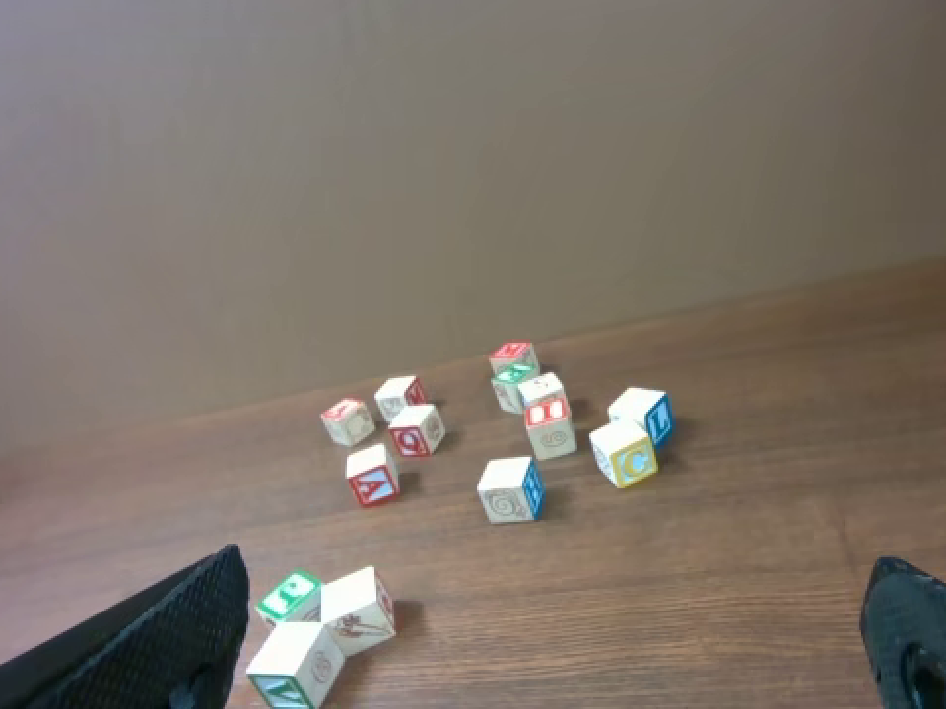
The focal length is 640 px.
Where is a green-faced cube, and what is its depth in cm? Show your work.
Location: (292, 601)
Edges: (261, 601), (320, 592)
Size in the image = sqrt((320 - 261)**2 + (601 - 592)**2) = 60 px
True size ~ 3.5 cm
Depth = focal length * true size / size in the image = 640 * 3.5 / 60 = 37.3 cm
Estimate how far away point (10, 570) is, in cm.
52.6
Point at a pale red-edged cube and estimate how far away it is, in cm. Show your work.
Location: (414, 430)
Edges: (408, 407), (427, 456)
Size in the image = sqrt((427 - 408)**2 + (456 - 407)**2) = 53 px
True size ~ 4.3 cm
Depth = focal length * true size / size in the image = 640 * 4.3 / 53 = 51.9 cm
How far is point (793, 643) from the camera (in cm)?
28.0
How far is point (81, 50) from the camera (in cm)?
56.2
